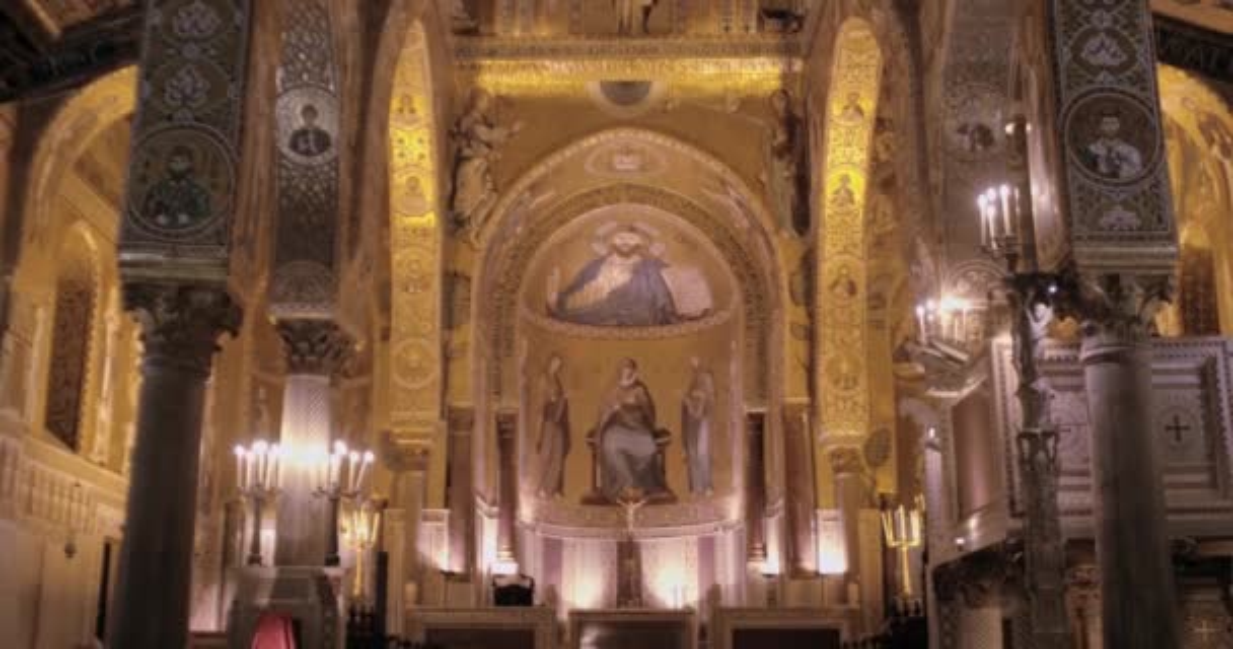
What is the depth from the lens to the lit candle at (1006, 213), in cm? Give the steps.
Edge pixels: (1004, 183), (1006, 236)
Real size parallel to the image plane ≈ 31.2 cm
Size in pixels = √((1006 - 1004)² + (236 - 183)²) = 53 px
Focal length ≈ 1420 px
Depth = focal length × real size / size in pixels = 1420 × 31.2 / 53 = 835.9 cm
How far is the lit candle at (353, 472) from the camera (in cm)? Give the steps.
Edge pixels: (353, 449), (352, 491)
Real size parallel to the image plane ≈ 40.4 cm
Size in pixels = √((353 - 352)² + (491 - 449)²) = 42 px
Depth = focal length × real size / size in pixels = 1420 × 40.4 / 42 = 1365.9 cm
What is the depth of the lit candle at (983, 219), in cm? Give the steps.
Edge pixels: (980, 193), (986, 245)
Real size parallel to the image plane ≈ 32.1 cm
Size in pixels = √((986 - 980)² + (245 - 193)²) = 52 px
Depth = focal length × real size / size in pixels = 1420 × 32.1 / 52 = 876.6 cm
